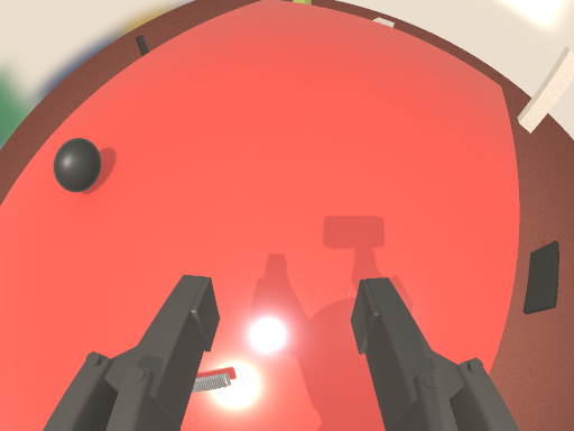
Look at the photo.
Depth reading at the ball at (77, 165)? Reply in plain English. Answer: I'd say 18.6 cm.
I'm trying to aim at the ball at (77, 165) — tell me the sideways and up/down shift. Reply in plain English. Answer: Move 22.9 cm left and 4.3 cm up.
For alignment with pixel (442, 118), how should the TCP move sideways and vertically in the tool frame? Reply in plain English. Answer: Just 23.3 cm right and 8.9 cm up.
Exercise: find the lateral displacement from the fingertips to pixel (292, 198). Reply in plain English. Answer: Close to 0.4 cm right.
